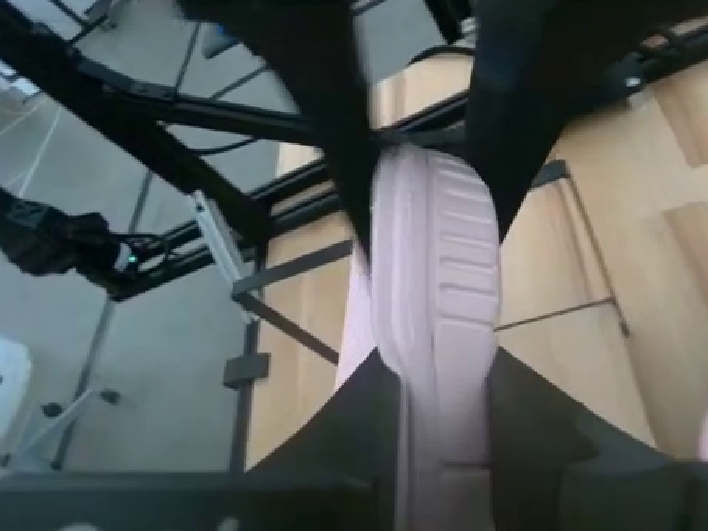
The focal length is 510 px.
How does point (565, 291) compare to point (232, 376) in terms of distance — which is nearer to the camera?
point (565, 291)

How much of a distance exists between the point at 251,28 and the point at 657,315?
13.51 inches

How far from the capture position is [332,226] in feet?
1.89

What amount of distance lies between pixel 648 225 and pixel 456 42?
349 millimetres

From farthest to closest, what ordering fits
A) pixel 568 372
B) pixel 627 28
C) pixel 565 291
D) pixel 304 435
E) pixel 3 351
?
pixel 3 351 > pixel 565 291 > pixel 568 372 > pixel 627 28 > pixel 304 435

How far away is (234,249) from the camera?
0.58 metres

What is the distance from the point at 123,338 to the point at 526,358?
2.45m

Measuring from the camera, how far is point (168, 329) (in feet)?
7.47

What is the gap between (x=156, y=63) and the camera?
3993mm

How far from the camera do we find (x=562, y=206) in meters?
0.42

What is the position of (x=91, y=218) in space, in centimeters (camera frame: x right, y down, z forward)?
(-35.1, -6.2, 70.1)

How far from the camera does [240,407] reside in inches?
20.64

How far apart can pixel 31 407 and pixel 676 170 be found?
2979 millimetres

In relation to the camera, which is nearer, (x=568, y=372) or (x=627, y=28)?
(x=627, y=28)

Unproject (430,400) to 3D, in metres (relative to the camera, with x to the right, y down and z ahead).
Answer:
(0.013, 0.023, 0.086)

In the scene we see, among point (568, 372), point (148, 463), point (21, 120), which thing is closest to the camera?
point (568, 372)

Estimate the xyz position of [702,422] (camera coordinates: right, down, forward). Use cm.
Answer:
(21.3, 9.6, 29.1)

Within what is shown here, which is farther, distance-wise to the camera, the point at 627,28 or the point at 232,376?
the point at 232,376

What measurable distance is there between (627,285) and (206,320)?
1.98 metres

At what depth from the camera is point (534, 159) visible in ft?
0.36

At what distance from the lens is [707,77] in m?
0.40

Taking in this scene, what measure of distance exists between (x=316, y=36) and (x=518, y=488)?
0.08 metres

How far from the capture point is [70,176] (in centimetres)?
388.1
